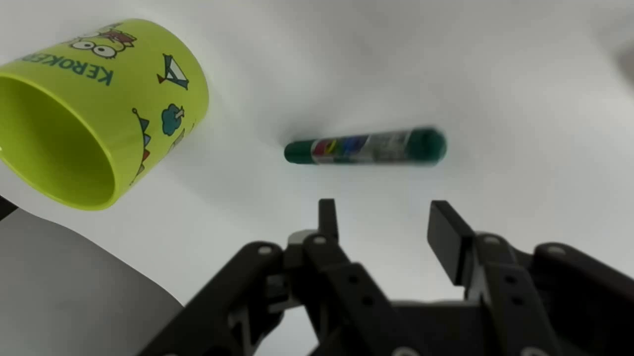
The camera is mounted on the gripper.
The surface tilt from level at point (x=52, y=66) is 88°.
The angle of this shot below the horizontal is 48°.
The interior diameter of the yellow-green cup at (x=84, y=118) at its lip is 7.7 centimeters.
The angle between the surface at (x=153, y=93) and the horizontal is 88°.
